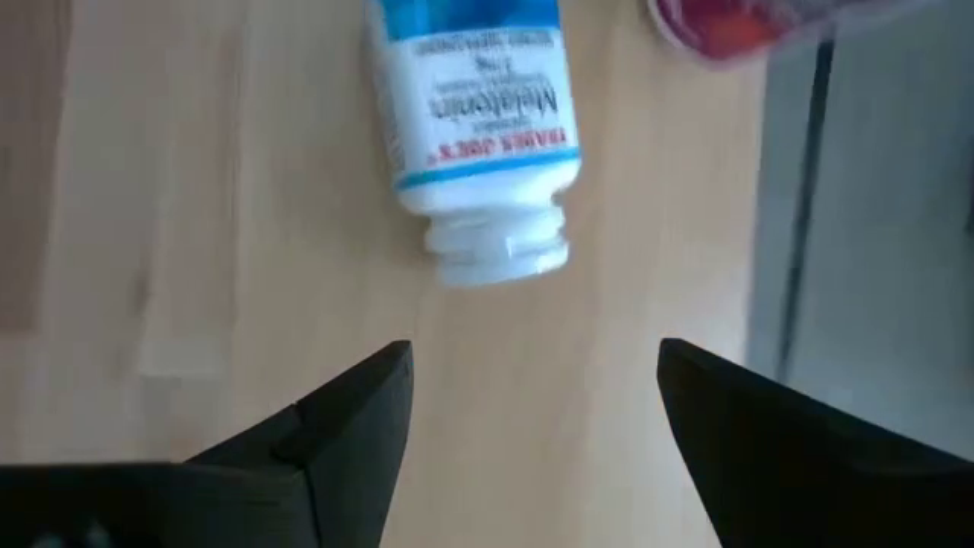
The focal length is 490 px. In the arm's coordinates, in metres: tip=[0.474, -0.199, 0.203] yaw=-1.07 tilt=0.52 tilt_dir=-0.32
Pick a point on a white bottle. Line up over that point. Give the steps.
White bottle: pixel (475, 104)
Spot straight below the gripper: (383, 297)
Error right in the image ≈ 0.024 m
Error up in the image ≈ 0.091 m
Image right, in the arm's axes = (cos(yaw), sin(yaw)) = (cos(-1.07), sin(-1.07)) = (0.480, -0.877)
Image up, in the arm's axes = (-sin(yaw), cos(yaw)) = (0.877, 0.480)
Move = error right × image right + error up × image up = 0.024 × (0.480, -0.877) + 0.091 × (0.877, 0.480) = (0.091, 0.023) m
Goal = tip + move = (0.474, -0.199) + (0.091, 0.023) = (0.565, -0.176) m
Length of the move = √(0.091² + 0.023²) = 0.094 m
Already lined up (within 0.02 m)? 0.094 ≥ 0.02, so no
